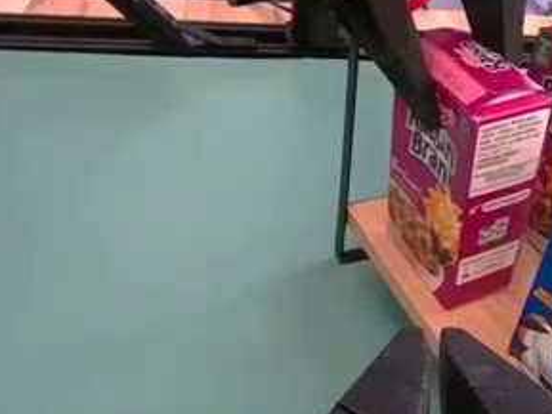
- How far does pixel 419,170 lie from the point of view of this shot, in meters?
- About 0.316 meters from the camera.
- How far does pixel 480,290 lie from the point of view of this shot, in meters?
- About 0.318 meters from the camera.
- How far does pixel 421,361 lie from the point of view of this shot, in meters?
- About 0.087 meters from the camera.
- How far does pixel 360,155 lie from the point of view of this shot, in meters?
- About 0.515 meters from the camera.
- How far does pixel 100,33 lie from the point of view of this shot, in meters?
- About 0.665 meters from the camera.
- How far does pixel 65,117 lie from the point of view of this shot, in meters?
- About 0.556 meters from the camera.
